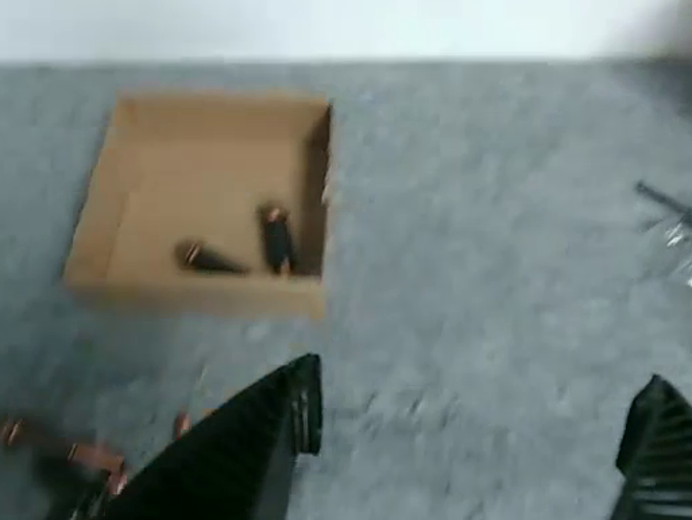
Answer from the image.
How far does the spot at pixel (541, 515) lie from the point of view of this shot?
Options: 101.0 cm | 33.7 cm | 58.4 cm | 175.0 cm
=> 33.7 cm
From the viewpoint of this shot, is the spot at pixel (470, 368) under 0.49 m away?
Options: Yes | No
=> Yes
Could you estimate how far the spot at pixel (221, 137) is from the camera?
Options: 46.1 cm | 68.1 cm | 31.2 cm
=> 46.1 cm
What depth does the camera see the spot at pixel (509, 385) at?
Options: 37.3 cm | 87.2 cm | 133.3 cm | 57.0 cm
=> 37.3 cm
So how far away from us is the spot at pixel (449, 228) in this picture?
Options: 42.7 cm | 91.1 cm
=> 42.7 cm
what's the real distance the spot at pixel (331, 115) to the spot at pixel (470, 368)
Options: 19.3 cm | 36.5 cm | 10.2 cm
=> 19.3 cm
